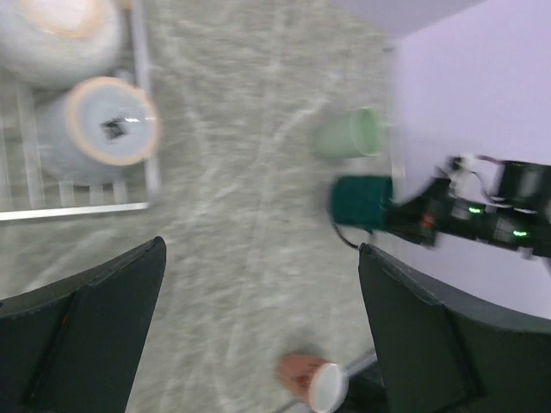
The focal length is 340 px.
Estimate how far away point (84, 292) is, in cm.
8.7
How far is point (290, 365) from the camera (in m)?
0.51
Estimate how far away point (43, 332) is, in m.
0.07
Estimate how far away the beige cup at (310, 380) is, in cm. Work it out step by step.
True size ≈ 6.8 cm
Edge pixels: (297, 398), (327, 360)
Apparent size = √((327 − 297)² + (398 − 360)²) = 48 px
Depth = focal length × true size ÷ apparent size = 340 × 6.8 ÷ 48 = 48.2 cm
